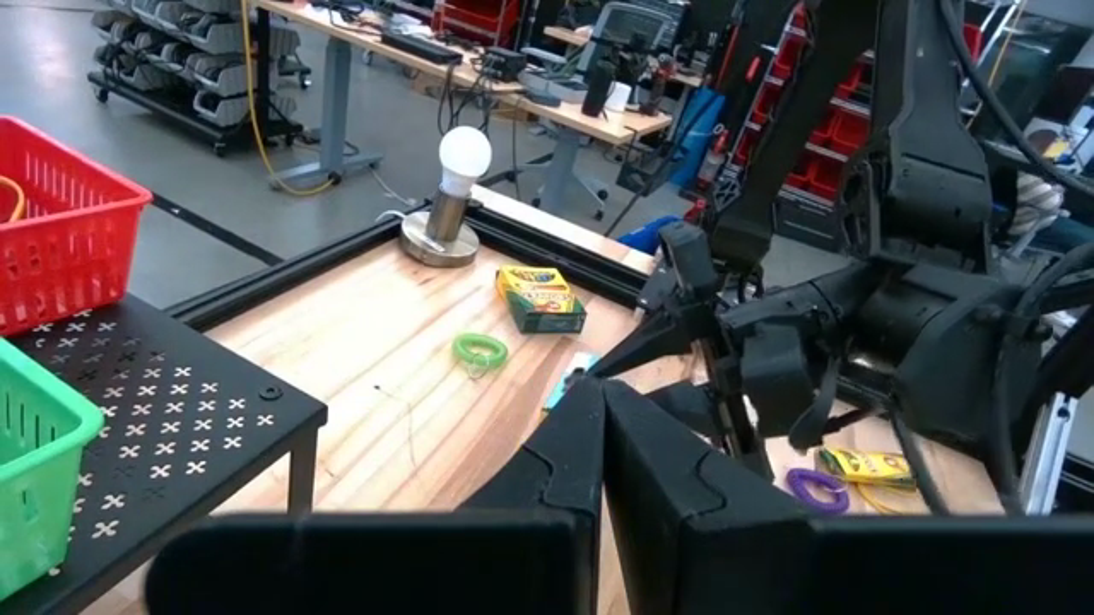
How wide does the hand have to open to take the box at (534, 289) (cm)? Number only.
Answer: 8.1
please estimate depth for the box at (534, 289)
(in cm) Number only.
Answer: 61.4
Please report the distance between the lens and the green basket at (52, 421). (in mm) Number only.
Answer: 154
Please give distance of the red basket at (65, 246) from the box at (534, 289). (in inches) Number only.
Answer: 16.8
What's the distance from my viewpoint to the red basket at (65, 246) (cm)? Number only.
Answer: 22.8
